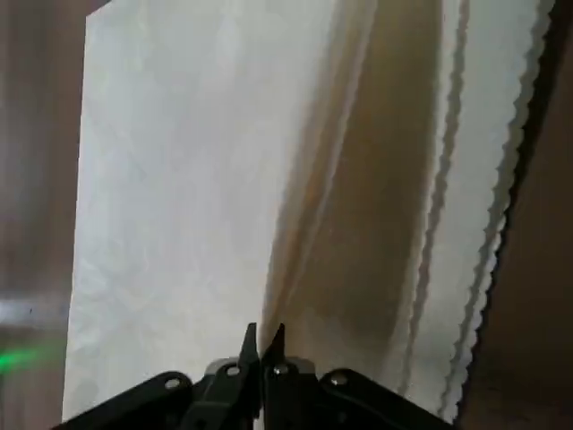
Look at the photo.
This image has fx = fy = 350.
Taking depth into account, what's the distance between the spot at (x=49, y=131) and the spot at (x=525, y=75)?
About 52.2 cm

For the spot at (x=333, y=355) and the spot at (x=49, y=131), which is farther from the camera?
The spot at (x=49, y=131)

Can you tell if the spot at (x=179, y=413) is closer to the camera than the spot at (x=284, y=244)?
Yes

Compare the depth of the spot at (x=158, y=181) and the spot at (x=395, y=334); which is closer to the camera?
The spot at (x=395, y=334)

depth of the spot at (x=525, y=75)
About 10.8 cm

